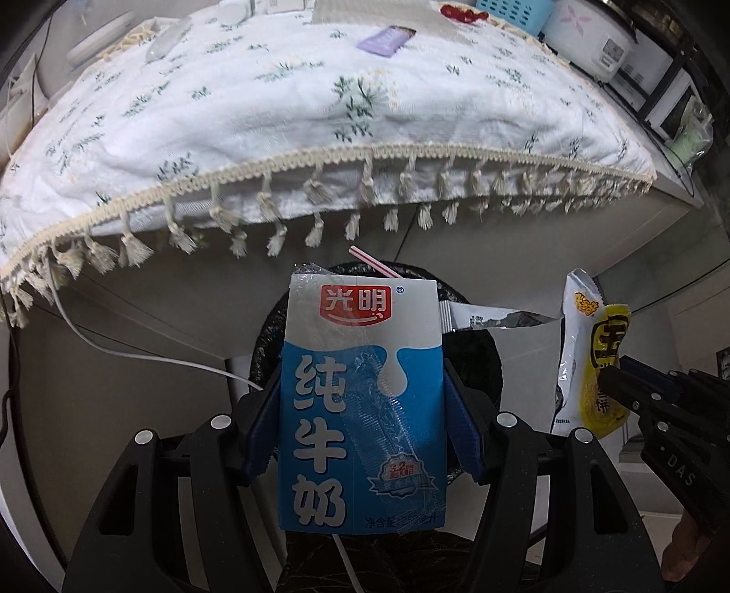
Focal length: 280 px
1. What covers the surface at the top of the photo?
It is covered by a white cloth with a green leafy pattern.
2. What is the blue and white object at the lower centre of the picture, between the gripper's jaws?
It is a milk carton with Chinese writing on it.
3. Find the depth of the spot at 290,105.
5 inches.
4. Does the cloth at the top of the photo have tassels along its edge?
Yes, a row of tassels hangs along its edge.
5. The milk carton at 362,402: less than 6.2 inches from camera?
Yes.
6. is the camera less than 4 inches away from the spot at 220,439
Yes.
